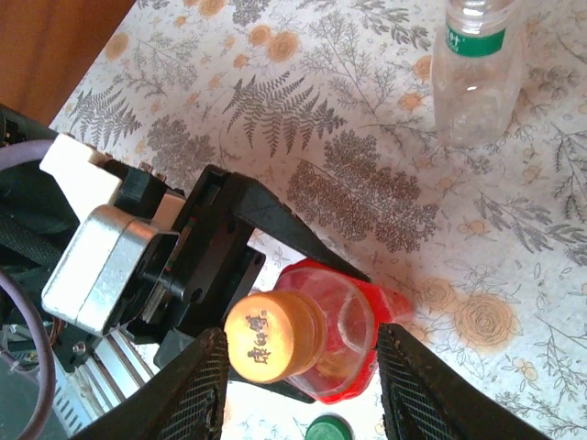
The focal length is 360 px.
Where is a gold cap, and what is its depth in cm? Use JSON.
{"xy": [276, 329], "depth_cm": 11.5}
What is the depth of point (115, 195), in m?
0.131
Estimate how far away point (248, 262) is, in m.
0.220
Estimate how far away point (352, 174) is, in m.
0.357
